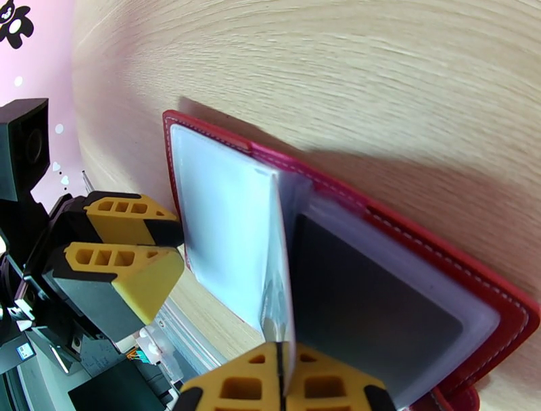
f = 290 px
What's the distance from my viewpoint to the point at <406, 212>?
66 millimetres.
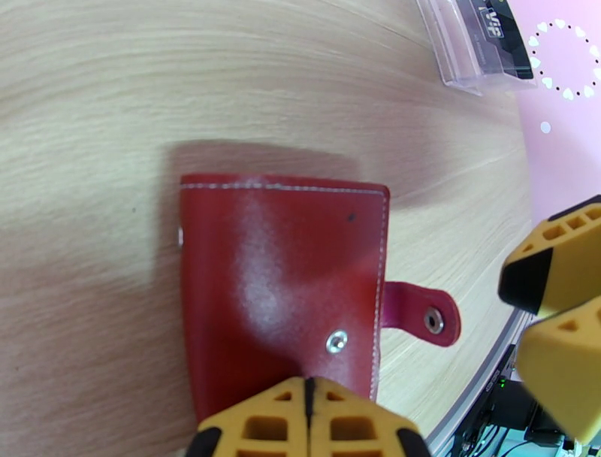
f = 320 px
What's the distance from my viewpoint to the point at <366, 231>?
103 millimetres.
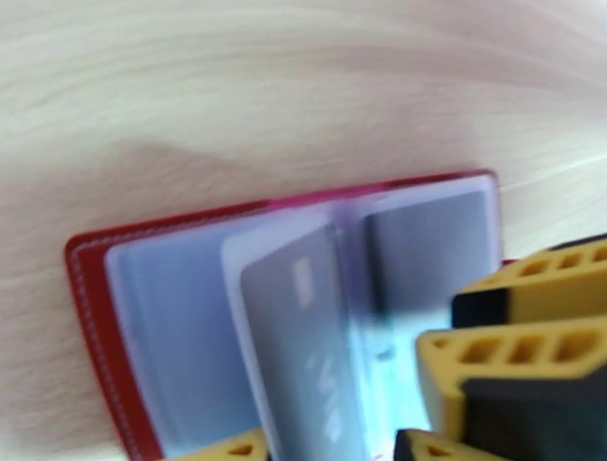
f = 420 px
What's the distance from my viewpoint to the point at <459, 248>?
140 millimetres.
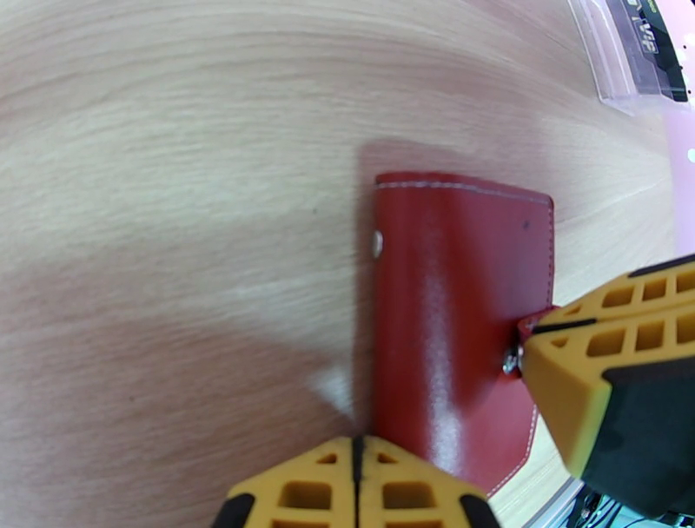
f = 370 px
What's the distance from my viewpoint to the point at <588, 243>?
158 millimetres.
